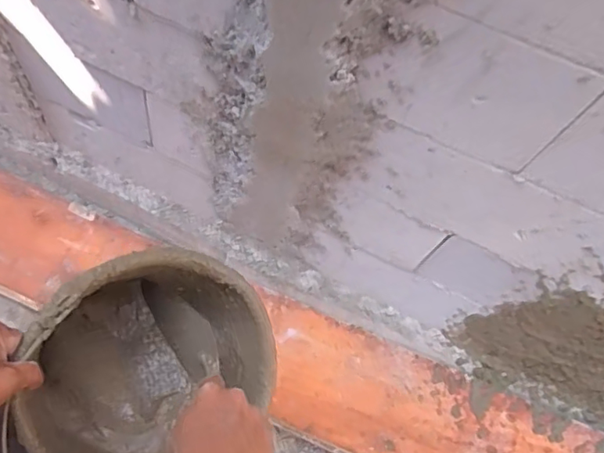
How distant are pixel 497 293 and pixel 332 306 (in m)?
0.408

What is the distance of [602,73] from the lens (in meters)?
0.631

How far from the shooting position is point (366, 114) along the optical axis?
82.3 centimetres

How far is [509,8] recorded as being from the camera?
0.609 metres

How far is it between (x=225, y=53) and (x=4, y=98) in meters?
0.678

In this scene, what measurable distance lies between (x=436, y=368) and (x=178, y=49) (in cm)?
93.1

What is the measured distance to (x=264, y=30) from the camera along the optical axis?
748mm

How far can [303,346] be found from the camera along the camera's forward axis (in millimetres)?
1376

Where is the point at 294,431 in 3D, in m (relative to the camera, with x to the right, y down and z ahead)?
(-0.020, 0.504, 1.328)

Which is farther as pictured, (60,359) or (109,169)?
(109,169)

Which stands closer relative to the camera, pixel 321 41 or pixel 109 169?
pixel 321 41

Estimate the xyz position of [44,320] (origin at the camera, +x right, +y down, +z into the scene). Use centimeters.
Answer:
(-24.3, 8.8, 49.5)

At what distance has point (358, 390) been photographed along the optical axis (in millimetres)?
1352

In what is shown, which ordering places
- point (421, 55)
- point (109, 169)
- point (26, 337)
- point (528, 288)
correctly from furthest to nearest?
point (109, 169)
point (528, 288)
point (421, 55)
point (26, 337)

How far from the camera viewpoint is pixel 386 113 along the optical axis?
0.809m

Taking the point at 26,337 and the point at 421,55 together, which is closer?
the point at 26,337

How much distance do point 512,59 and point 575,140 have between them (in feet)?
0.439

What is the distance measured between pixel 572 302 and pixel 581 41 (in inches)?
21.25

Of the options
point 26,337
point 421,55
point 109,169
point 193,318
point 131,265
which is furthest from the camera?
point 109,169

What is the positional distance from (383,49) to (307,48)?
0.093 m

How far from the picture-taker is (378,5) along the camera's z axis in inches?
25.84

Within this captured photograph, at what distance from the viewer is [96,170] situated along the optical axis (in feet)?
4.433

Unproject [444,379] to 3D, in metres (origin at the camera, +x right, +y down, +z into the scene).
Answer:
(0.334, 0.368, 1.349)
